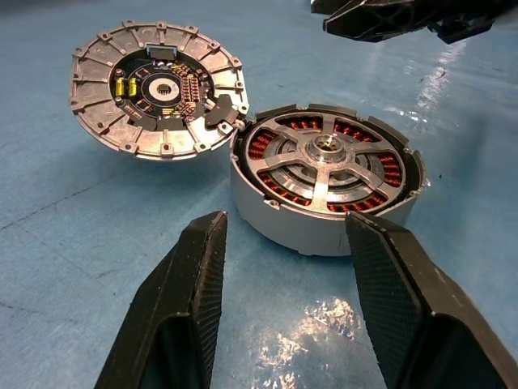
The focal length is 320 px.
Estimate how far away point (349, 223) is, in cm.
11.9
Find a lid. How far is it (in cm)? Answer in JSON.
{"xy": [159, 92], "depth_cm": 17.5}
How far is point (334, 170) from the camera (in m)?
0.155
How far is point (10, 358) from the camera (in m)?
0.112
